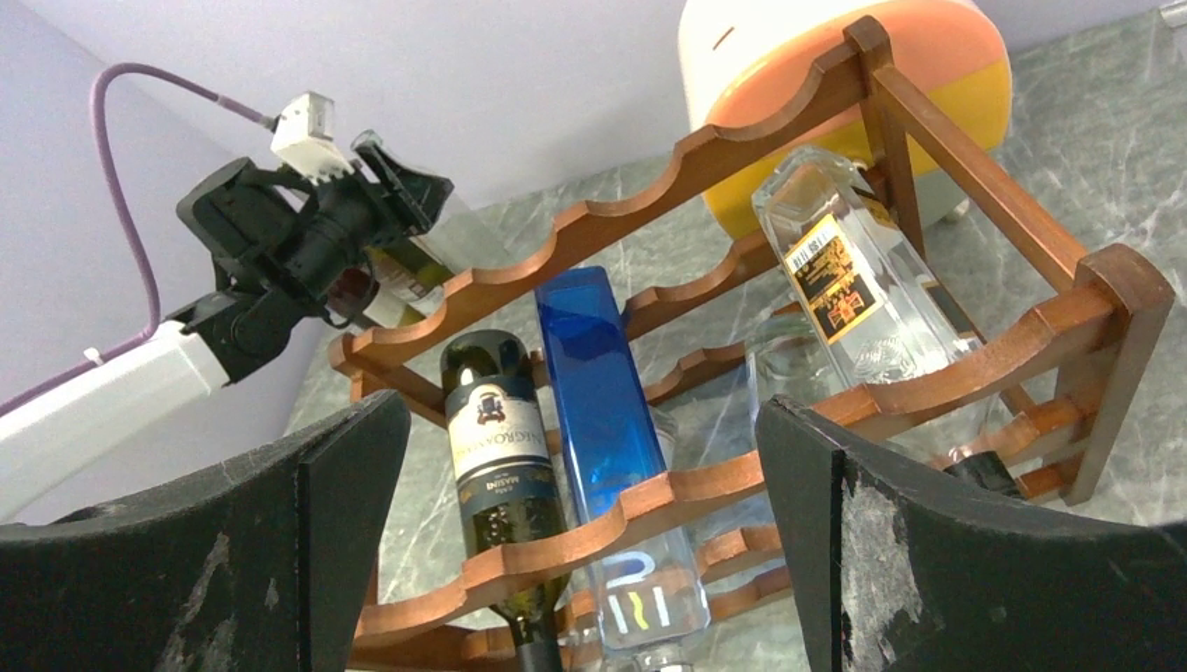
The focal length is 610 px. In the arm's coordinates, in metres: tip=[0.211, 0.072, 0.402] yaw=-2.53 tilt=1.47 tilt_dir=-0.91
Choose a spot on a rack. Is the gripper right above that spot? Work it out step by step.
Rack: at (1085, 335)
Where the gripper would land: (853, 626)
Gap right in the picture ~ 0.142 m
Gap up in the picture ~ 0.064 m
Picture right, in the arm's axes = (cos(yaw), sin(yaw)) = (cos(-2.53), sin(-2.53)) = (-0.819, -0.574)
Picture up, in the arm's axes = (-sin(yaw), cos(yaw)) = (0.574, -0.819)
Move = gap right * picture right + gap up * picture up = 0.142 * (-0.819, -0.574) + 0.064 * (0.574, -0.819) = (-0.080, -0.134) m
Target = tip + move = (0.211, 0.072) + (-0.080, -0.134) = (0.131, -0.062) m
Length of the move = sqrt((-0.080)**2 + (-0.134)**2) = 0.156 m
Lined up (within 0.02 m)? 0.156 >= 0.02, so no
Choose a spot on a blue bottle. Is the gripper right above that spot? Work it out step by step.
Blue bottle: at (644, 581)
Where the gripper would land: (853, 626)
Gap right in the picture ~ -0.082 m
Gap up in the picture ~ 0.006 m
Picture right, in the arm's axes = (cos(yaw), sin(yaw)) = (cos(-2.53), sin(-2.53)) = (-0.819, -0.574)
Picture up, in the arm's axes = (-sin(yaw), cos(yaw)) = (0.574, -0.819)
Move = gap right * picture right + gap up * picture up = -0.082 * (-0.819, -0.574) + 0.006 * (0.574, -0.819) = (0.071, 0.042) m
Target = tip + move = (0.211, 0.072) + (0.071, 0.042) = (0.282, 0.114) m
Length of the move = sqrt(0.071**2 + 0.042**2) = 0.082 m
Lined up (within 0.02 m)? 0.082 >= 0.02, so no
